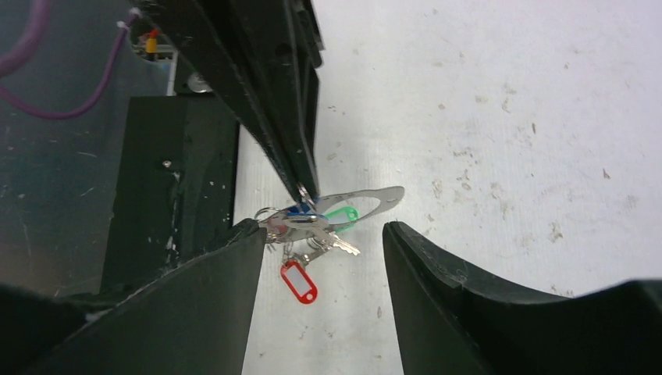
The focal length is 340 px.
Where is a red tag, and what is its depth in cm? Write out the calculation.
Position in the image: (293, 273)
Edges: (285, 262), (312, 301)
Apparent size = √((312 - 285)² + (301 - 262)²) = 47 px
Actual size ≈ 4.9 cm
Depth = focal length · actual size / apparent size = 340 · 4.9 / 47 = 35.4 cm
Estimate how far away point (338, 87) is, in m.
0.41
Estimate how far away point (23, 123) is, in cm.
40.9
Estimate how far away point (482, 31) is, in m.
0.43
